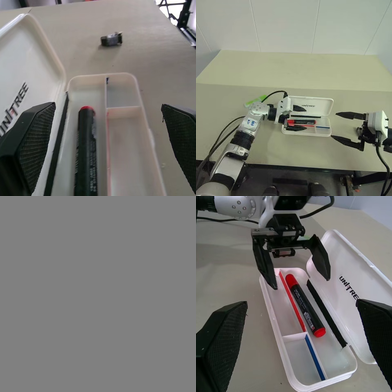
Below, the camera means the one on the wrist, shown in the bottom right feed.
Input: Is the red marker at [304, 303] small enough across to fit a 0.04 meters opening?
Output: Yes
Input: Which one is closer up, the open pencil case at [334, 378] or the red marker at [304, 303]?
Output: The open pencil case
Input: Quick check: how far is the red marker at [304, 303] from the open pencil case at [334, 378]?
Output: 0.108 meters
